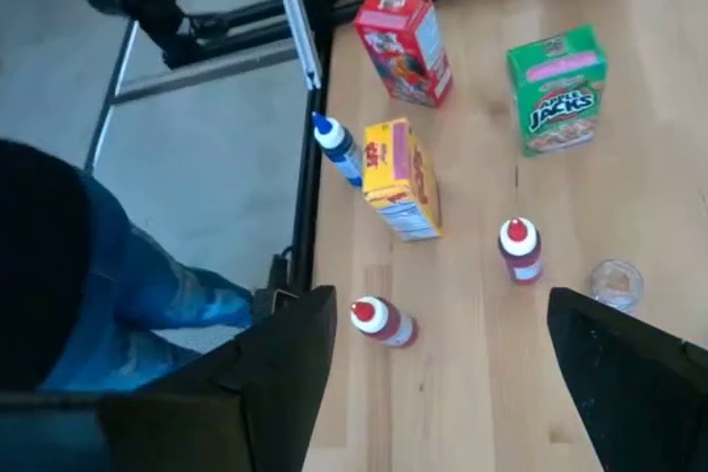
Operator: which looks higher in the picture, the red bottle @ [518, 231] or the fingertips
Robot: the red bottle @ [518, 231]
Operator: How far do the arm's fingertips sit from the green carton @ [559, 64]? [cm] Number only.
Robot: 29.9
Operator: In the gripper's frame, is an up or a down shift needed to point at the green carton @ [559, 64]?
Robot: up
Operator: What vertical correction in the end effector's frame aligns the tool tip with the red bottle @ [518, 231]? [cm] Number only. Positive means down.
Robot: 5.7
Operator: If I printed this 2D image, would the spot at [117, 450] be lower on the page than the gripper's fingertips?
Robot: yes
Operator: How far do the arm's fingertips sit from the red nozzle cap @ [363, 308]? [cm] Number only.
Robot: 23.7
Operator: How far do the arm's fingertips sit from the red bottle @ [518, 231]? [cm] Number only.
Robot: 22.8
